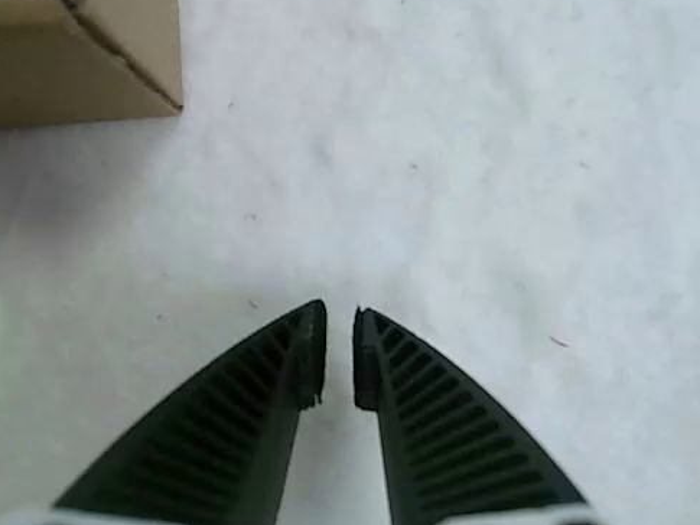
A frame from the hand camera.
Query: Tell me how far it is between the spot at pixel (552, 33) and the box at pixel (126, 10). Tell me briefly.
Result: About 4.0 inches, straight-line.
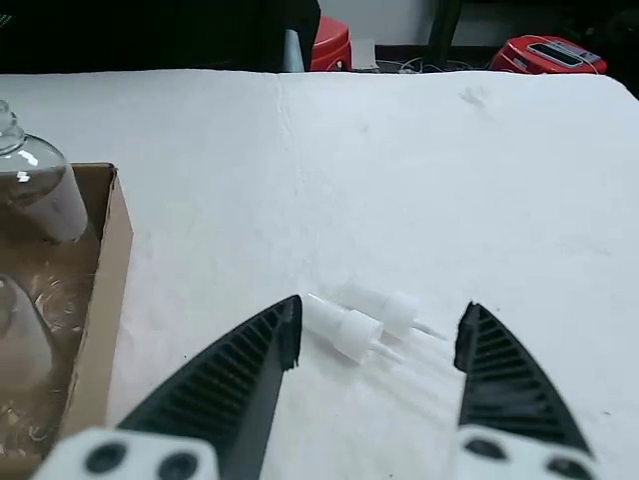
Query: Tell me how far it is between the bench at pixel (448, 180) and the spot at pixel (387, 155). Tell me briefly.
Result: About 1.9 inches, straight-line.
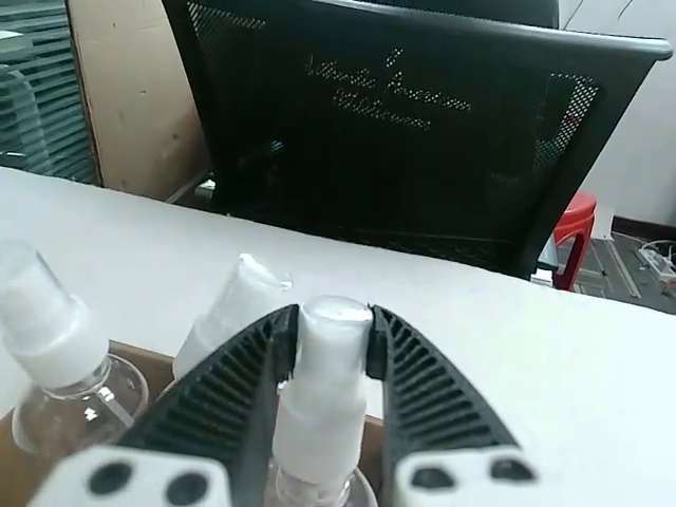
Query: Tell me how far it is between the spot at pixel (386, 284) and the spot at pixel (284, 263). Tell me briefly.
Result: About 3.4 inches, straight-line.
